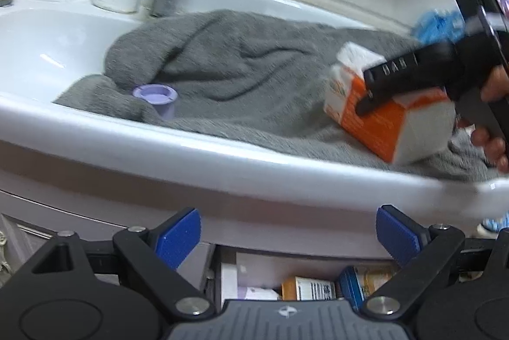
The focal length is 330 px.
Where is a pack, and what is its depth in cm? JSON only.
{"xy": [390, 127], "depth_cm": 31.5}
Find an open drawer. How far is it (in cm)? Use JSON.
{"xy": [229, 276], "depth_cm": 34.9}
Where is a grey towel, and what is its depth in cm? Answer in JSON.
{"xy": [242, 70], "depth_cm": 55.0}
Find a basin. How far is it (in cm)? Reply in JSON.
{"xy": [23, 44], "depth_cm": 40.8}
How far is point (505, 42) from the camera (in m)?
0.20
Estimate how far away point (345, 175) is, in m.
0.25
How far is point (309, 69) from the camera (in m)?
0.54
